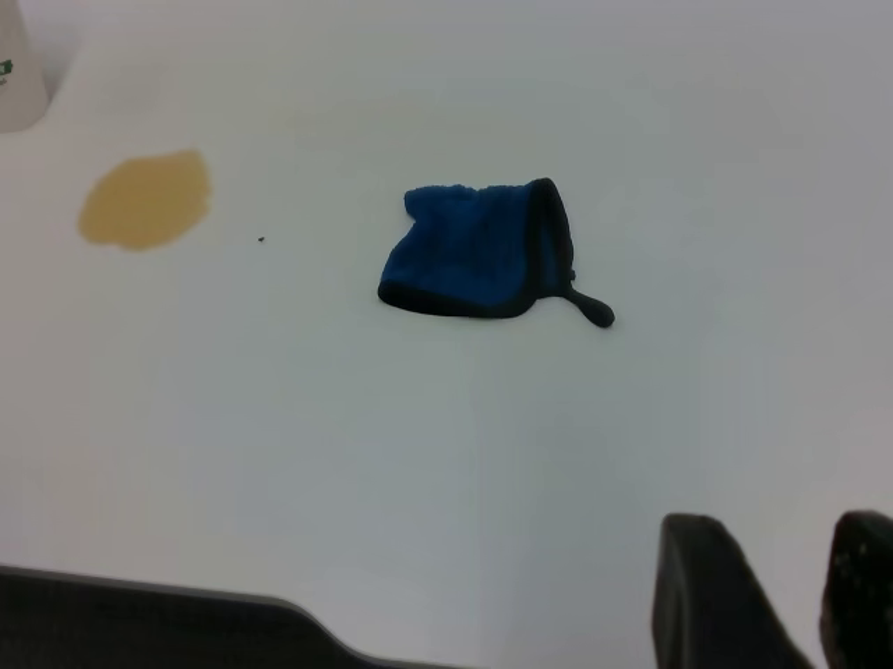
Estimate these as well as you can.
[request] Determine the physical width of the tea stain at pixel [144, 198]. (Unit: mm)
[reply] 92
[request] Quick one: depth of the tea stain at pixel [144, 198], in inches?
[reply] 24.1
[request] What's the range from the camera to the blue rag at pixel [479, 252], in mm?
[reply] 580
